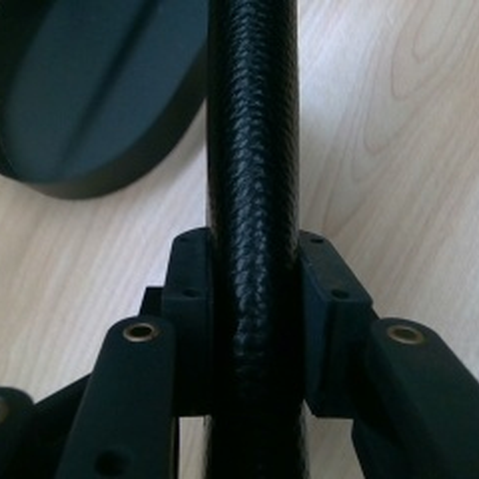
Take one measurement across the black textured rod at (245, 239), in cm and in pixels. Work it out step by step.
Physical size ≈ 1.7 cm
Endpoints: (216, 239), (296, 239)
Size in pixels = 296 − 216 = 80 px
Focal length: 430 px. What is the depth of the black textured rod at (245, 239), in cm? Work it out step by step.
Distance from the camera = focal length × physical size ÷ size in pixels = 430 × 1.7 ÷ 80 = 9.1 cm
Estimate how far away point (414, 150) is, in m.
0.199
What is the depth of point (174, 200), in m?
0.234
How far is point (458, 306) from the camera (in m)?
0.181
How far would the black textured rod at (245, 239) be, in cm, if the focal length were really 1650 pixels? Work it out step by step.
Distance from the camera = focal length × physical size ÷ size in pixels = 1650 × 1.7 ÷ 80 = 35.1 cm
